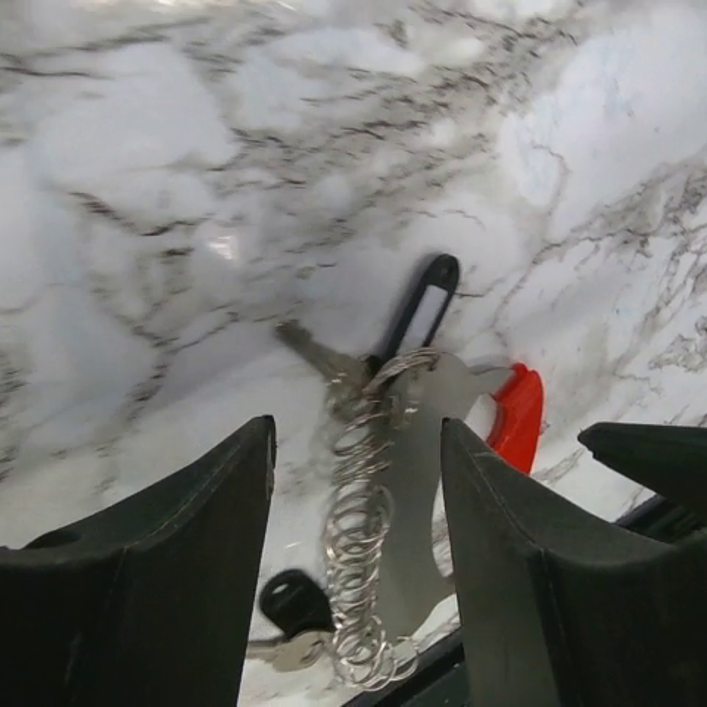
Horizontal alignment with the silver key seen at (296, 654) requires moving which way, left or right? left
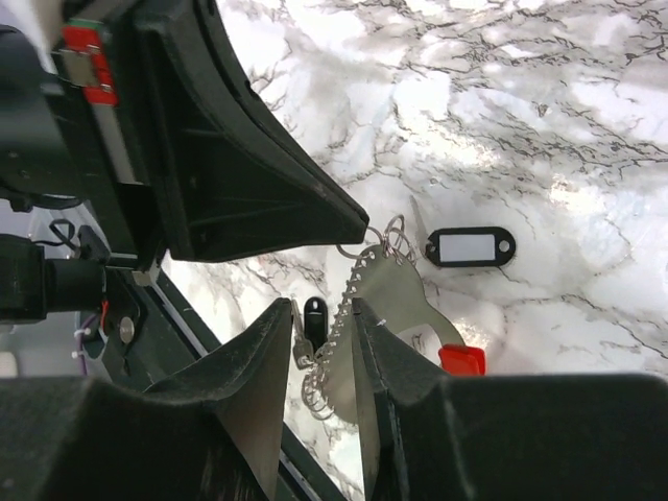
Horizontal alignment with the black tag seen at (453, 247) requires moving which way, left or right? right
